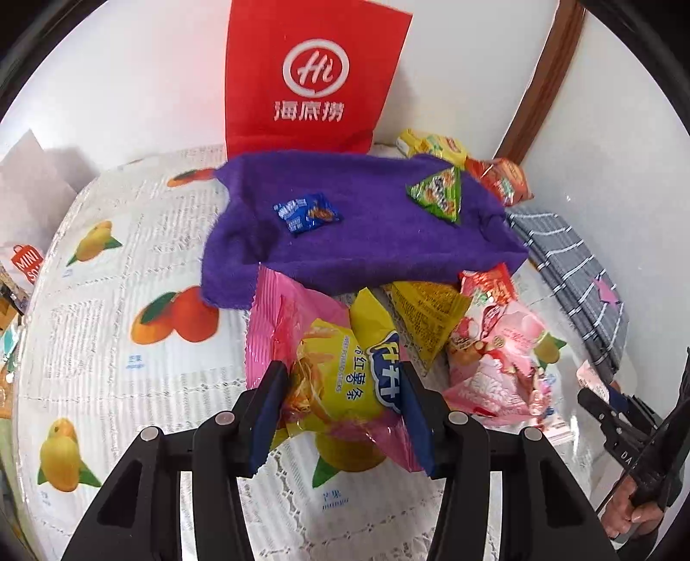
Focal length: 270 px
- Which is nearer to us in this shot, the spot at 376,489 or the spot at 479,227?
- the spot at 376,489
- Camera-to-spot at 547,401 range?
- about 0.159 metres
- Does the spot at 459,343 lie farther from the camera than the spot at 355,222? Answer yes or no.
- no
- distance from camera to the spot at 266,87?
- about 0.242 metres
- The spot at 547,401 from the spot at 266,87, distance?
- about 0.446 metres
- In this picture, how far from the camera is the spot at 536,250?
- about 0.320 metres
